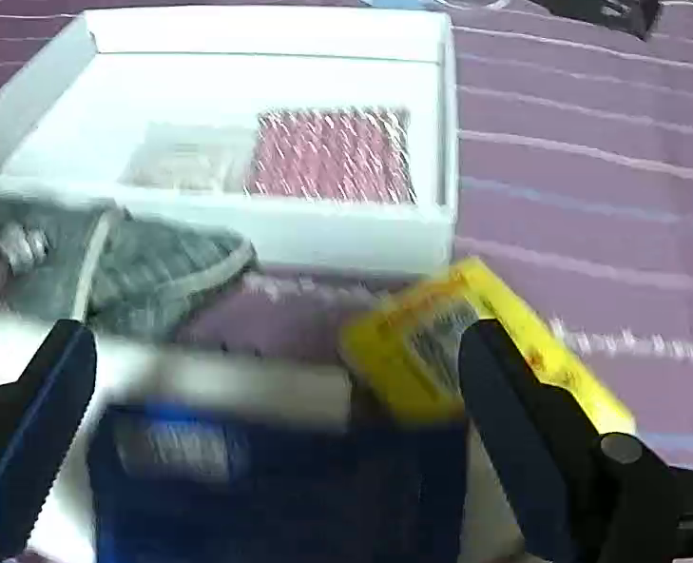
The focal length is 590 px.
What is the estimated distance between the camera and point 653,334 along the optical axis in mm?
242

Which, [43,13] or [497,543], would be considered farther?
[43,13]

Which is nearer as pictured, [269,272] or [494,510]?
[494,510]

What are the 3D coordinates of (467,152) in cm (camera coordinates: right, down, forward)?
(6.9, -7.1, 32.0)

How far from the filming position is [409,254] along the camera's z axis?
242mm

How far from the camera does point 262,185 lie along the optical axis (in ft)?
0.895

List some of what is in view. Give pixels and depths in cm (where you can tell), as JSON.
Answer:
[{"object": "white tray", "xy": [433, 84]}, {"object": "tabletop", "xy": [614, 141], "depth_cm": 32.5}, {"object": "yellow packet", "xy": [404, 353], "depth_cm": 22.1}, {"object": "small pale packet", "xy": [186, 165], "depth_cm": 30.4}]

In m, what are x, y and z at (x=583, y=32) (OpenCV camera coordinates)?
(0.195, -0.188, 0.410)

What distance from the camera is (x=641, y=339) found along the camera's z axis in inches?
9.50

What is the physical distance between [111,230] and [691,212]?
29.7cm

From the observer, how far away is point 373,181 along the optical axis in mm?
269

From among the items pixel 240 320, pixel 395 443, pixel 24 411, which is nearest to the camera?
pixel 24 411

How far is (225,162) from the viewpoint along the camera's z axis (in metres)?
0.304

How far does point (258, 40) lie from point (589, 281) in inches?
10.69

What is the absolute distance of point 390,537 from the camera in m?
0.141

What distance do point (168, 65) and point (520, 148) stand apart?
250 millimetres

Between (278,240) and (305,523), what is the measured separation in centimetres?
13.3

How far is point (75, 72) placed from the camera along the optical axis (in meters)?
0.374
